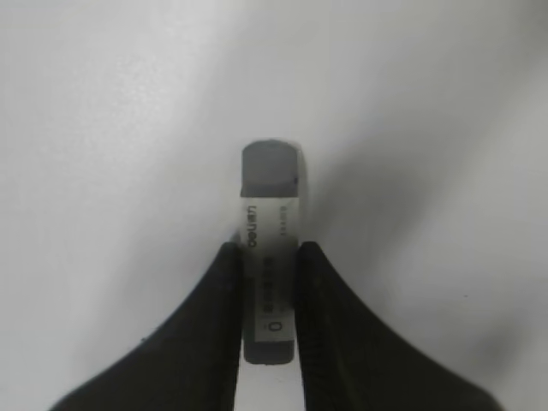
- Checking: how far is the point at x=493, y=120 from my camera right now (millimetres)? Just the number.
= 124
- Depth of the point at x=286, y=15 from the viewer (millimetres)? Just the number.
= 112
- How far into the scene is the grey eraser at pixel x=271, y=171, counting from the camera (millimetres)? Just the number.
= 119
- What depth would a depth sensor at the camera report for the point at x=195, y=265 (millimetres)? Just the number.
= 135
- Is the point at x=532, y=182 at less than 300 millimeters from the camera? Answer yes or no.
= yes
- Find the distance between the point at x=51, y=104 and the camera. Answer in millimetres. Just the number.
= 118
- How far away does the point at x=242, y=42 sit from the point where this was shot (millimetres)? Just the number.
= 114
